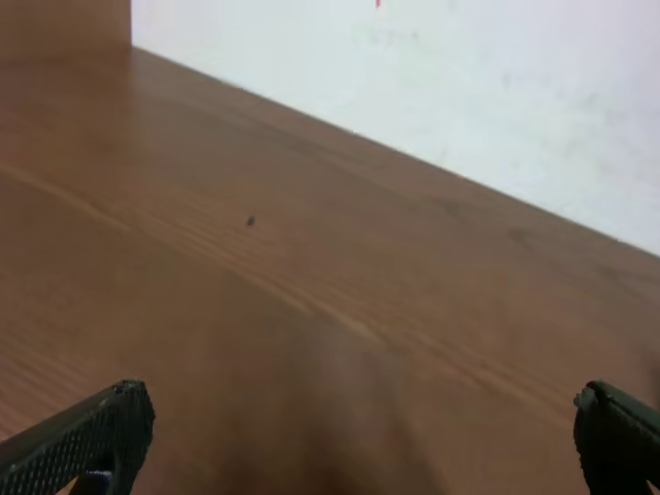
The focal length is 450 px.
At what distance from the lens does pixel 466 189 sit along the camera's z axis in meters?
0.575

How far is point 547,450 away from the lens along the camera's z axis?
0.289m

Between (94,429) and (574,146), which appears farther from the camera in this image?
(574,146)

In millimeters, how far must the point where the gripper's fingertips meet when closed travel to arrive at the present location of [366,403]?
204

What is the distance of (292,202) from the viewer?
17.77 inches

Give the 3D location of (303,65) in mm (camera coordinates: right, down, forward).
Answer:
(-35, -245, 602)

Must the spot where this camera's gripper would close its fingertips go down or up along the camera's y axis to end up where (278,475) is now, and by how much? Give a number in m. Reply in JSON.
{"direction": "down", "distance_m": 0.088}

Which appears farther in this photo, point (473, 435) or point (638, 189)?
point (638, 189)

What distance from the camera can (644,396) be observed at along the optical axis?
0.349m

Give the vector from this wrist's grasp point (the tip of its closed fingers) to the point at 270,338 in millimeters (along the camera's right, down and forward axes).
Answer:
(-45, 29, 216)

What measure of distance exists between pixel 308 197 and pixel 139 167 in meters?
0.165

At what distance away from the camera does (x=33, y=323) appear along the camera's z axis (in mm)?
279

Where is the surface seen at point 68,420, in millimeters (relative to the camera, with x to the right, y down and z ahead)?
(-44, 29, 77)

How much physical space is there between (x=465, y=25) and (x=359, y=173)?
0.209 metres

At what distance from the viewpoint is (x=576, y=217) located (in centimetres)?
57.1

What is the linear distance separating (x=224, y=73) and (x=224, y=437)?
0.547 metres

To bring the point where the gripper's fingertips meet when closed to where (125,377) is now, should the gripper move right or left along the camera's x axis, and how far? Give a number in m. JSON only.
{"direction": "left", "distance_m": 0.123}

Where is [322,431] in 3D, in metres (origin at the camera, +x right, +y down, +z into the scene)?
(-0.004, 0.109, 0.265)

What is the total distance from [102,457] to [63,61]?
25.22 inches

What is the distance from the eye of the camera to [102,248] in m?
0.342

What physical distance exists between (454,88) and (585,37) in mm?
149

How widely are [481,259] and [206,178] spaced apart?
0.953 feet

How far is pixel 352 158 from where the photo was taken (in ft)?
1.852

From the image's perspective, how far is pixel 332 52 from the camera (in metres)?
0.579

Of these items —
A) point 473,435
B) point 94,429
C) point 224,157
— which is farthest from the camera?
point 224,157

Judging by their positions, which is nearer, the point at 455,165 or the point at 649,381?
the point at 649,381

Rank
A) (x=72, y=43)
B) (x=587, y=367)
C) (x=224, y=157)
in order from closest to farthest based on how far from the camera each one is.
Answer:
(x=587, y=367) < (x=224, y=157) < (x=72, y=43)
